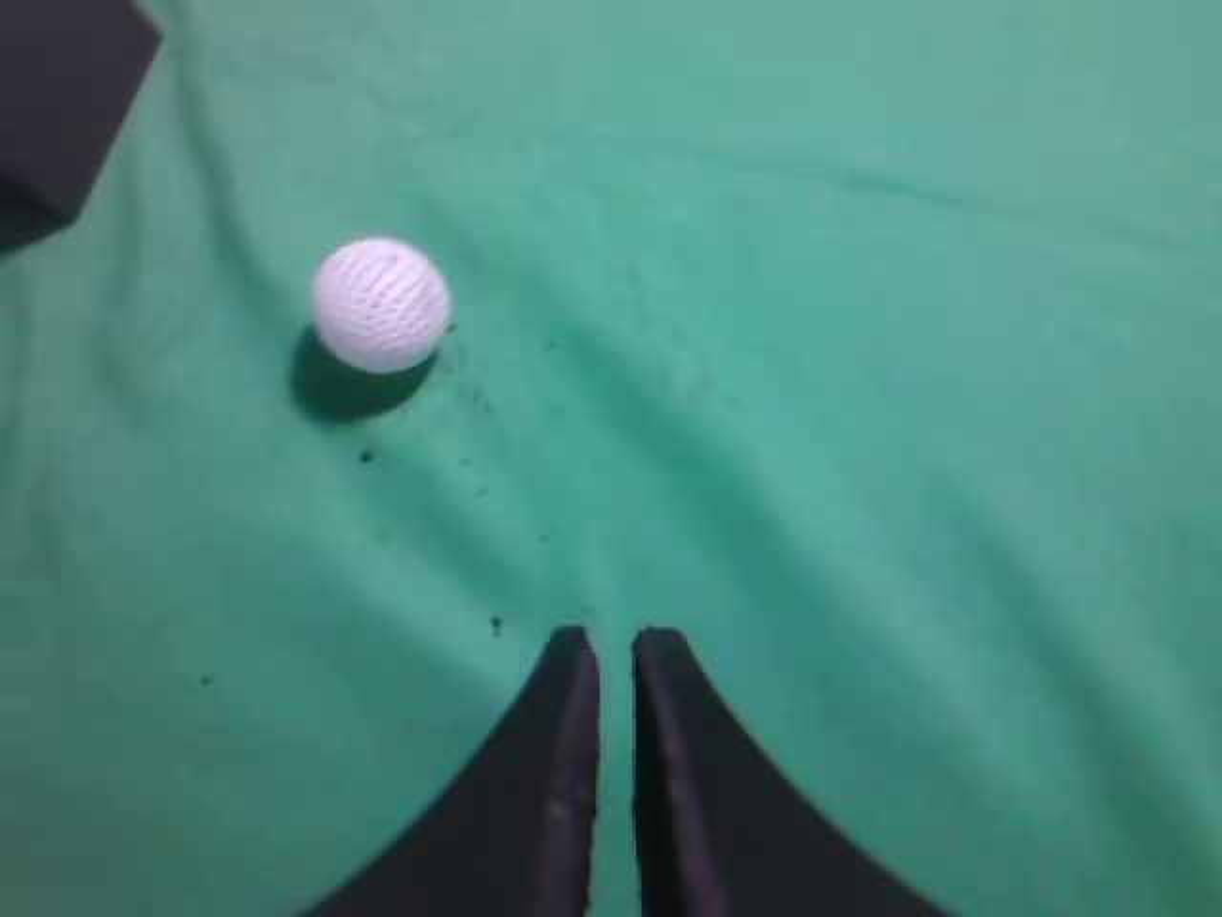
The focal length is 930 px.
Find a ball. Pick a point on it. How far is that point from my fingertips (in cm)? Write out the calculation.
Where the fingertips would meet: at (606, 620), depth ≈ 12.1 cm
Ball: at (379, 295), depth ≈ 26.8 cm
Forward = object depth − fingertip depth = 26.8 − 12.1 = 14.7 cm
Right of the fingertips ≈ -6.6 cm
Down from the fingertips ≈ -6.2 cm
Straight-line distance = √(forward² + right² + down²) = √(14.7² + (-6.6)² + (-6.2)²) = 17.3 cm
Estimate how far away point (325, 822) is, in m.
0.260
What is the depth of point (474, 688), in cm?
26.7
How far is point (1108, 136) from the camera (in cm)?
30.3
